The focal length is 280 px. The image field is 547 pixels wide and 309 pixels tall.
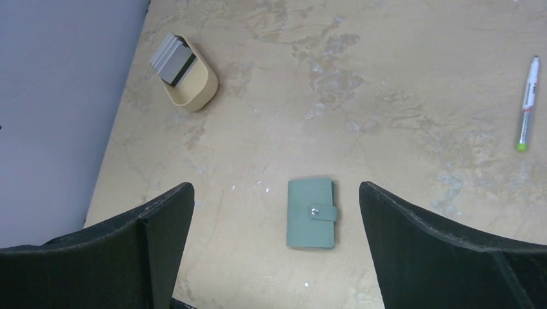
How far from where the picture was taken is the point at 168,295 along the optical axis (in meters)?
0.116

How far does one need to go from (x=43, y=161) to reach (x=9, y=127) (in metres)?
0.096

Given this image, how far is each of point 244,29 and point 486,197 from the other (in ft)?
1.761

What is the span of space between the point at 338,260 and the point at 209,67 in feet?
1.456

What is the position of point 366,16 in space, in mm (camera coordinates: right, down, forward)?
(153, -252, 489)

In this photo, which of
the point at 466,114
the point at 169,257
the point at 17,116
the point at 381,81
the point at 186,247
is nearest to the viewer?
the point at 169,257

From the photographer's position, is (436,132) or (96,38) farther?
(96,38)

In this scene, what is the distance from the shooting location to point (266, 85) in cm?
54.4

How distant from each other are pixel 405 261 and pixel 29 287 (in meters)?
0.102

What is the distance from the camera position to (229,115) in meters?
0.567

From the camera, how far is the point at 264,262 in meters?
0.466

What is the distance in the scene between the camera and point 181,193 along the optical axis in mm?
131

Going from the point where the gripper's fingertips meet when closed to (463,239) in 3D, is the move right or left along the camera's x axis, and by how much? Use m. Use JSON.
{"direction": "right", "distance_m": 0.050}

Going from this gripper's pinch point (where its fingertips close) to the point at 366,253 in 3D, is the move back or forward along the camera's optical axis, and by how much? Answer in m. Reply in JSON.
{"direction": "forward", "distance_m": 0.254}

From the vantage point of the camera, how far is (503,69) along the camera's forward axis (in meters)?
0.383

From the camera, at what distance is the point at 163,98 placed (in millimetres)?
662

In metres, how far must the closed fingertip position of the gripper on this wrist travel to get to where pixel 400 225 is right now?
0.068

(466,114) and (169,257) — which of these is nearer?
(169,257)

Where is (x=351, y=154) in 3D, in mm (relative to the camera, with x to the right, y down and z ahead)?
(116, -7, 445)

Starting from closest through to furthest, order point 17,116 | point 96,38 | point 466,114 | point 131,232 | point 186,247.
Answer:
point 131,232 → point 466,114 → point 186,247 → point 17,116 → point 96,38

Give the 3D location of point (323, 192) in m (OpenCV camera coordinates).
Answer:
(0.069, 0.052, 0.434)

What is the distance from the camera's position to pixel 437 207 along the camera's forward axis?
1.245ft

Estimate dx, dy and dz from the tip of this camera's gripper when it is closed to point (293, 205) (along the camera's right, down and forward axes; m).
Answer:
(0.025, 0.059, 0.302)

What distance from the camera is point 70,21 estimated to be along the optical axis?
65.4cm

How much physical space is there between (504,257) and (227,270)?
490mm

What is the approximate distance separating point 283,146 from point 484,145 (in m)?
0.297

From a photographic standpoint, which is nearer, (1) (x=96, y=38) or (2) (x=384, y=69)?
(2) (x=384, y=69)
